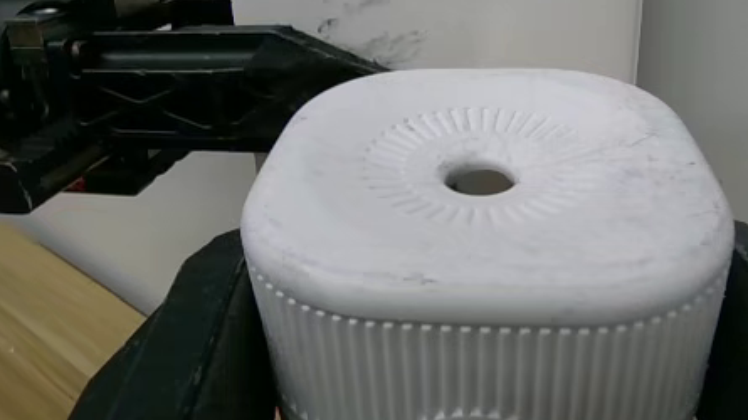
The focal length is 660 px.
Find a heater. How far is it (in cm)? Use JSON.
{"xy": [484, 281], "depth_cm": 6.3}
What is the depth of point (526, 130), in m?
0.091
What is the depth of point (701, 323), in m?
0.068
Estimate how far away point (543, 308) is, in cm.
6.2
